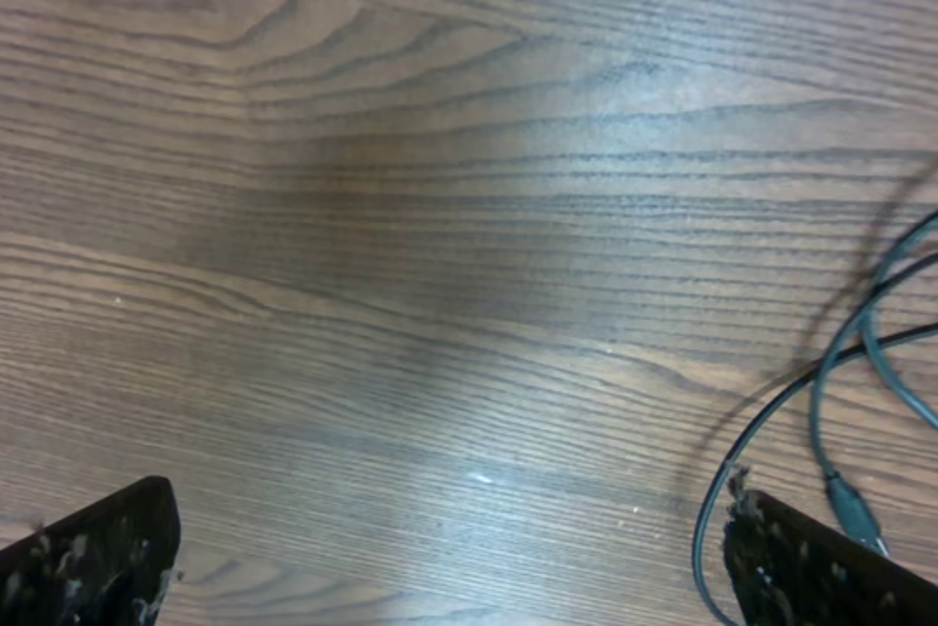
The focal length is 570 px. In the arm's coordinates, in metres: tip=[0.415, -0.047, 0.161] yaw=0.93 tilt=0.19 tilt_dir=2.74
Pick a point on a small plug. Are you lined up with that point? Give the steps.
Small plug: pixel (846, 501)
Where the gripper would land: (477, 289)
Error right in the image ≈ 0.184 m
Error up in the image ≈ -0.105 m
Image right, in the arm's axes = (cos(yaw), sin(yaw)) = (cos(0.93), sin(0.93)) = (0.598, 0.802)
Image up, in the arm's axes = (-sin(yaw), cos(yaw)) = (-0.802, 0.598)
Move = error right · image right + error up · image up = 0.184 · (0.598, 0.802) + (-0.105) · (-0.802, 0.598) = (0.194, 0.085) m
Goal = tip + move = (0.415, -0.047) + (0.194, 0.085) = (0.609, 0.038) m
Length of the move = √(0.194² + 0.085²) = 0.212 m
Lined up (within 0.02 m)? 0.212 ≥ 0.02, so no
